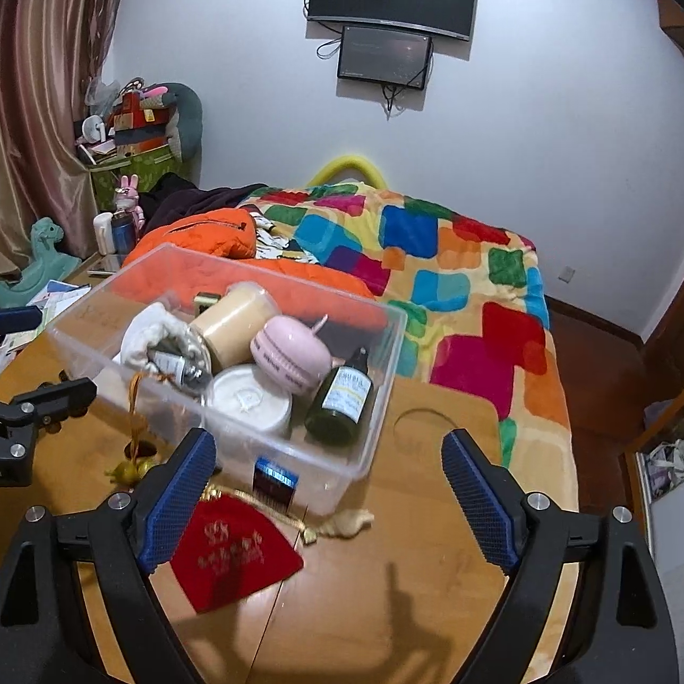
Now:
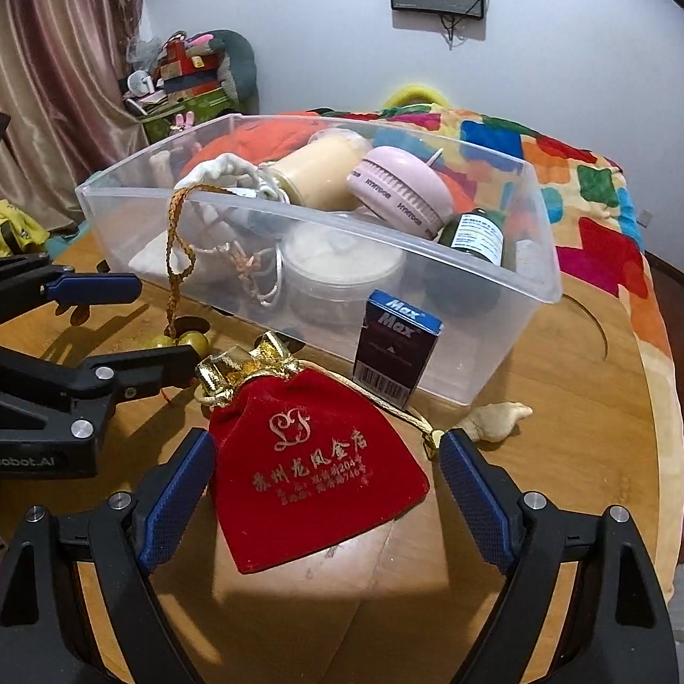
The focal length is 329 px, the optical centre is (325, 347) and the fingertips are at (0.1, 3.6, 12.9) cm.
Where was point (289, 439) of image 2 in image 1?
[216, 539]
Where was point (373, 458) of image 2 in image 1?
[266, 547]
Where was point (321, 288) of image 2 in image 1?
[232, 432]
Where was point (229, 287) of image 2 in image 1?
[166, 418]
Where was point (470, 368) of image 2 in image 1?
[333, 488]
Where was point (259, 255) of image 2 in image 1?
[189, 409]
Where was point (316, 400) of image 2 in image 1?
[230, 515]
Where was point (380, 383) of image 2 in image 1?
[269, 500]
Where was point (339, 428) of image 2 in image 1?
[245, 531]
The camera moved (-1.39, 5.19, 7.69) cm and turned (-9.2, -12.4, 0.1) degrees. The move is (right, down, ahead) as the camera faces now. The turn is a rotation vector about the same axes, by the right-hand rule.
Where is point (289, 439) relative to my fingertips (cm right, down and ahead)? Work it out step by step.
Same point in image 1: (216, 539)
Lens distortion: too large to triangulate
Depth by eye ≈ 10.9 cm
Right of the camera = (x - centre x) · depth / focal length = (289 - 325) · 10.9 / 329 = -1.2 cm
Down from the camera = (y - centre y) · depth / focal length = (439 - 347) · 10.9 / 329 = 3.0 cm
Offset = (right, down, depth) - fingertips = (-1.2, 3.0, 10.9) - (0.1, 3.6, 12.9) = (-1.3, -0.6, -2.0) cm
Between the fingers? maybe
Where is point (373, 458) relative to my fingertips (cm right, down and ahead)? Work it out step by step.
Same point in image 1: (266, 547)
Lens distortion: too large to triangulate
Depth by eye ≈ 11.0 cm
Right of the camera ≈ 1.7 cm
Down from the camera ≈ 3.9 cm
Offset = (right, down, depth) - fingertips = (1.7, 3.9, 11.0) - (0.1, 3.6, 12.9) = (1.6, 0.3, -1.9) cm
Between the fingers? yes
